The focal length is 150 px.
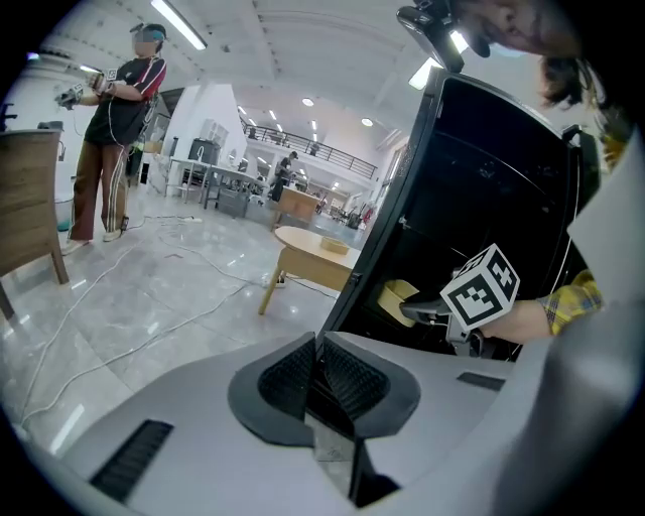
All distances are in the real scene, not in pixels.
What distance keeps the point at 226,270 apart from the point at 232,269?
5.0 cm

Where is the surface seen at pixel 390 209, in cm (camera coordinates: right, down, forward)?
(11.4, -8.0, 22.9)

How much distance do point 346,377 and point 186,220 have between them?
2233mm

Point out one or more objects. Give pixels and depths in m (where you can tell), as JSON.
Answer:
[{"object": "fridge", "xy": [474, 212]}, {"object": "yellow container", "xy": [400, 298]}, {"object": "round wooden table", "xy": [307, 252], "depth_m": 0.626}]

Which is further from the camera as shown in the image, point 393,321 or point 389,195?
point 393,321

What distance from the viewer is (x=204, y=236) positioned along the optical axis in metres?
1.340

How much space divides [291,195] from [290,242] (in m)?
1.881

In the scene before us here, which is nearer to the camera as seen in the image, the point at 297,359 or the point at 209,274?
the point at 297,359

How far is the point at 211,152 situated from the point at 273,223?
2.080 meters

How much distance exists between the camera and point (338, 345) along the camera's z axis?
8.8cm

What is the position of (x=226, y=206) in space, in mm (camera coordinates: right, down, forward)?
(-1737, -961, 2468)

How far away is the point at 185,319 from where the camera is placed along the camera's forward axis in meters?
0.538

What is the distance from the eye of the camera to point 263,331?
69.5cm

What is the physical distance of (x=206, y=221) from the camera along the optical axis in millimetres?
1732

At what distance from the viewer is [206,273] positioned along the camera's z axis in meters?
0.880

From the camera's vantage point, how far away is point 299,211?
2381mm

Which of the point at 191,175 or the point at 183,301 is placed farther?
the point at 191,175

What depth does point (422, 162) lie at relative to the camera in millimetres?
197
